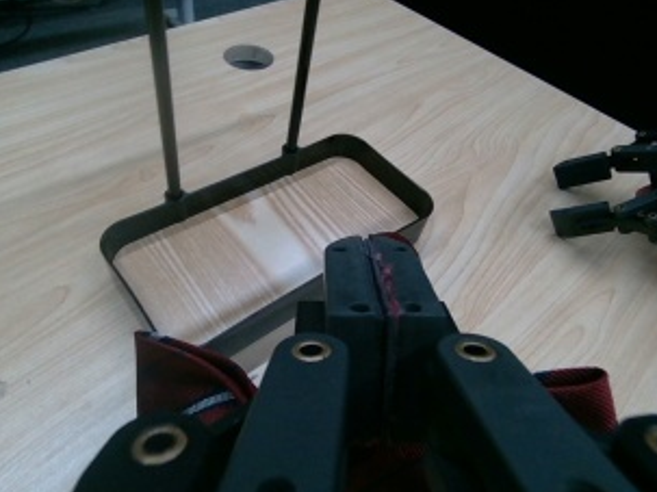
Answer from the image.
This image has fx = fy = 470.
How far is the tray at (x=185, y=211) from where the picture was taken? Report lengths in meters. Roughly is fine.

About 0.30 meters.

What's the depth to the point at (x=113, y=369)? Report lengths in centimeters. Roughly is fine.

About 25 centimeters.

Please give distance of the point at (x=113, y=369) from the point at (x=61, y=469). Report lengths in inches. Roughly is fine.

About 2 inches.

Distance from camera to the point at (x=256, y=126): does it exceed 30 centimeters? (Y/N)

Y.

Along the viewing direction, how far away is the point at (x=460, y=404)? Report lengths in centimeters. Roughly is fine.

About 6 centimeters.

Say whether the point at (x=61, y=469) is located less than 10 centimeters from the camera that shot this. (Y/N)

N.

